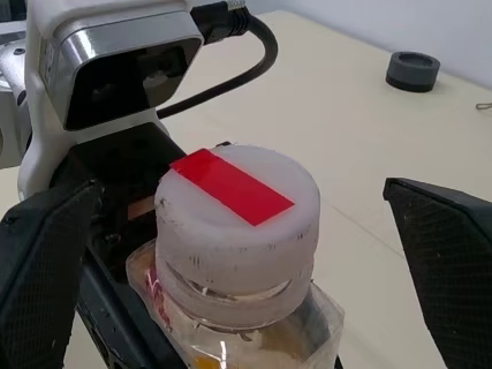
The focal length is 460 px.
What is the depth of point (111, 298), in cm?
13.6
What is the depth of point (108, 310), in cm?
13.3
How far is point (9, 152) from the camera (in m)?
0.229
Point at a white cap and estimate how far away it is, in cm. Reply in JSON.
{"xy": [236, 273], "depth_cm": 10.1}
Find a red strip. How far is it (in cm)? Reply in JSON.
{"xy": [254, 201], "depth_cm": 10.9}
